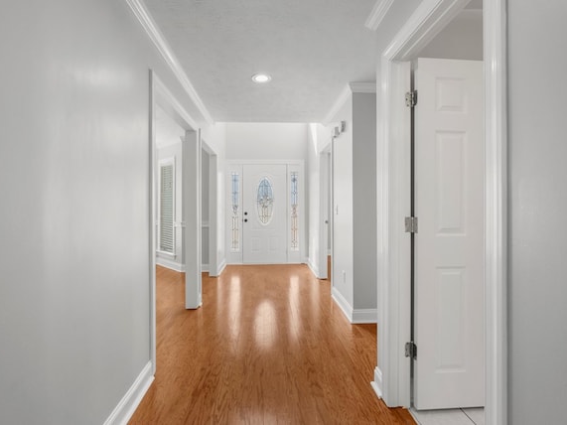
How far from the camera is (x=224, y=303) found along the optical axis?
4.29 meters

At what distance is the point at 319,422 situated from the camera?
192 centimetres

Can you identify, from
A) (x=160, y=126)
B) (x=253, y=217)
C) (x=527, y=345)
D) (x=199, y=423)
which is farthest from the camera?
(x=253, y=217)

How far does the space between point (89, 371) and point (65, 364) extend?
0.75 ft

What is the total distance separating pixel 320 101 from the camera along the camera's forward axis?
402cm

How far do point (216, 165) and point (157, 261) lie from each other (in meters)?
2.62

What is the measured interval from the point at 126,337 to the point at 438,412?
1.84 m

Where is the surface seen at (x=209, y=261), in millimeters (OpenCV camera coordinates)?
(-1302, 857, 6036)

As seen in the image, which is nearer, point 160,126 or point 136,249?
point 136,249

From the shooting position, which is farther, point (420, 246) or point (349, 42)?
point (349, 42)

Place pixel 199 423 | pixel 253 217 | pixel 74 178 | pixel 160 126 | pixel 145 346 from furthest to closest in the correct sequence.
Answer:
pixel 253 217, pixel 160 126, pixel 145 346, pixel 199 423, pixel 74 178

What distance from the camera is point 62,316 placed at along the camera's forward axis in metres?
1.32

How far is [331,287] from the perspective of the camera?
4870 millimetres

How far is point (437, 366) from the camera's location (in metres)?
2.03

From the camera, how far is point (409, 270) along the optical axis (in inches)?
81.5

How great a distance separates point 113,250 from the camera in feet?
5.85

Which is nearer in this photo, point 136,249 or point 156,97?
point 136,249

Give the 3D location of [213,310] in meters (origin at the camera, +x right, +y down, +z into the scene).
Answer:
(-0.80, 1.13, 3.99)

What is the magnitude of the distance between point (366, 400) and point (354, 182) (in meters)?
2.10

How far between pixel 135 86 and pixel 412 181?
1.77m

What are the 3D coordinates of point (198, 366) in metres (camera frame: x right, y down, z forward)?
(-0.63, 1.14, 2.56)

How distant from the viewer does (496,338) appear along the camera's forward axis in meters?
1.16

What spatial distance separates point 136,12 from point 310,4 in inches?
41.0
